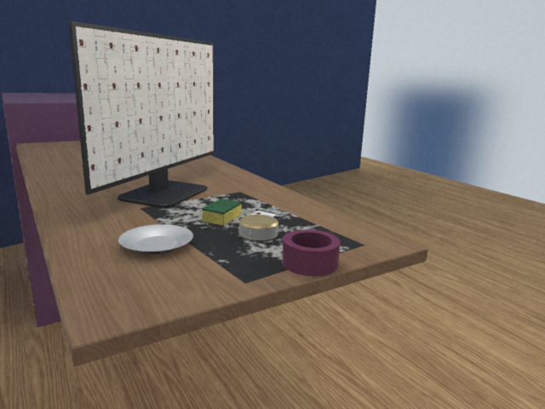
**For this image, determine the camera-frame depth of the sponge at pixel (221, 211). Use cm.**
The estimated depth of the sponge at pixel (221, 211) from the camera is 96.5 cm.

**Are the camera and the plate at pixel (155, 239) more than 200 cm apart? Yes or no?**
No

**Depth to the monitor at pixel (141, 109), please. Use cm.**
The monitor at pixel (141, 109) sits 104.9 cm from the camera.

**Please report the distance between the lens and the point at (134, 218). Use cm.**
The camera is separated from the point at (134, 218) by 100.0 cm.

